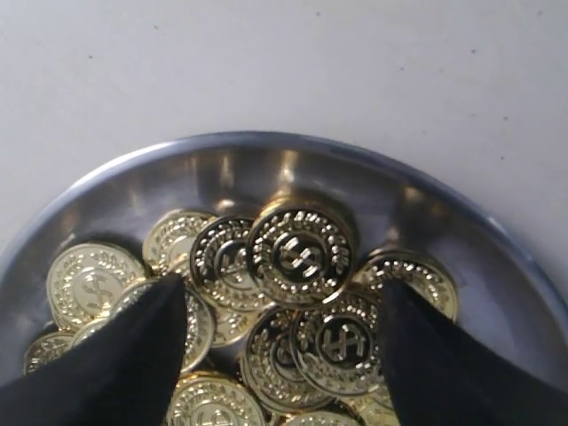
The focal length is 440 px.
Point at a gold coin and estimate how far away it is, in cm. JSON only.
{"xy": [90, 274], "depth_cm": 14.4}
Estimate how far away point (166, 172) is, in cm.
13.5
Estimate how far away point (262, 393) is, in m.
0.14
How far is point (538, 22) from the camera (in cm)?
12.0
